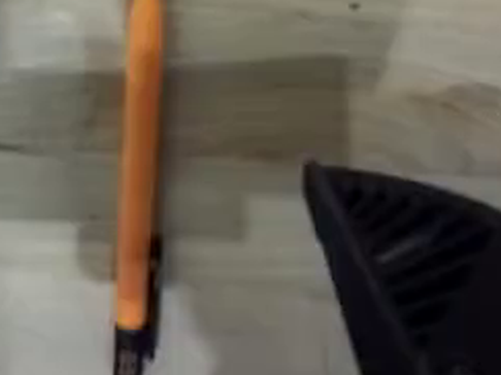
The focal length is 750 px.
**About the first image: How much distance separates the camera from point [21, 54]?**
227 mm.

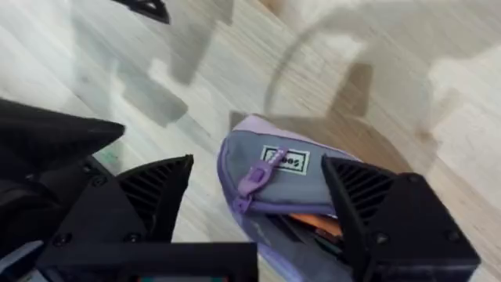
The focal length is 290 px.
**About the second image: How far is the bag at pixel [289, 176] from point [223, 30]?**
151 mm.

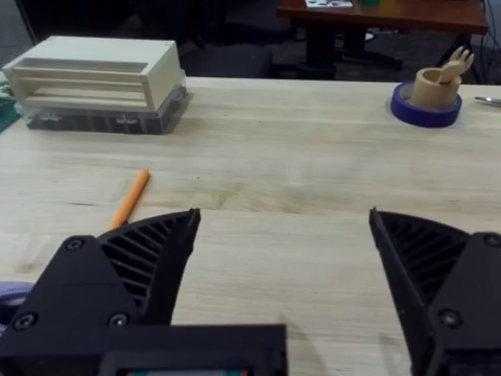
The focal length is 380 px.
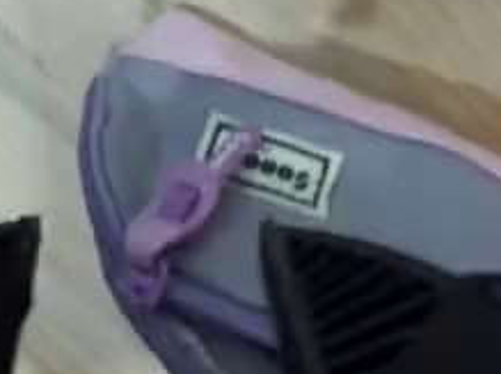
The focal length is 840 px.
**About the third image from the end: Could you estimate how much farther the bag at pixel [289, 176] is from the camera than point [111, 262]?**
129 mm.

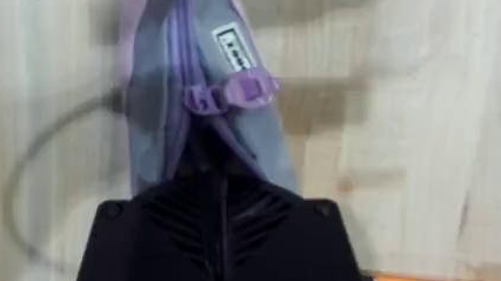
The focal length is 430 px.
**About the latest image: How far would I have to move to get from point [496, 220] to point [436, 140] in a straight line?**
72 mm.

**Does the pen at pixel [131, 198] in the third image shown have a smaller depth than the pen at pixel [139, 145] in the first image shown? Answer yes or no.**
No.

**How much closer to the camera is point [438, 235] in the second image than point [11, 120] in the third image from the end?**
460 mm.

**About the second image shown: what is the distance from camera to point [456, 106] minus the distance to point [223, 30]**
-46 mm.

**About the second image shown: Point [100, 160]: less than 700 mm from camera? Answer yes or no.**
Yes.

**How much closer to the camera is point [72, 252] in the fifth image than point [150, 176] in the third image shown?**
167 mm.

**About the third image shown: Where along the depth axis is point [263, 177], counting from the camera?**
448 mm.

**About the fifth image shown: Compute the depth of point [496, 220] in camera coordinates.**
310 mm.

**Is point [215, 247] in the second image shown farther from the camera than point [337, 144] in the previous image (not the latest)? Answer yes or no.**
No.

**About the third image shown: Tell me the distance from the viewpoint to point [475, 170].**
434 mm.

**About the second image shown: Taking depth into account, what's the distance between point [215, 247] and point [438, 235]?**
84 mm.

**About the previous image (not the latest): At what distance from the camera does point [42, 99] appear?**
303 mm.

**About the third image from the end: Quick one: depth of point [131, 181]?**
453 mm.

